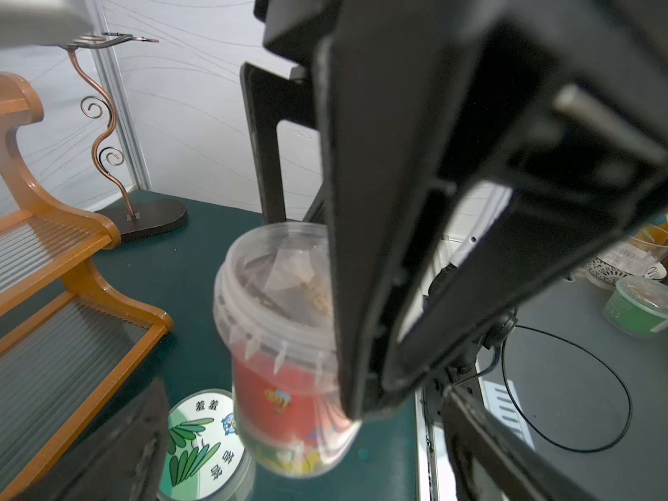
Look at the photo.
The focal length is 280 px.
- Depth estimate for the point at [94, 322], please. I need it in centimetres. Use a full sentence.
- The image puts the point at [94, 322] at a depth of 38.2 centimeters.
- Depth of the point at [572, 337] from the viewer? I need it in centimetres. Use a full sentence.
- Measured from the camera, the point at [572, 337] is 48.4 centimeters away.
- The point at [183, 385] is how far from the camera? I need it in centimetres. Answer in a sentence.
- The distance from the camera to the point at [183, 385] comes out to 34.2 centimeters.
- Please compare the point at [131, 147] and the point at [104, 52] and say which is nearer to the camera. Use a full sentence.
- The nearer to the camera, of the point at [131, 147] and the point at [104, 52], is the point at [104, 52].
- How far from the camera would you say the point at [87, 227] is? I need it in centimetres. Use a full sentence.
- The estimated depth of the point at [87, 227] from the camera is 30.1 centimeters.
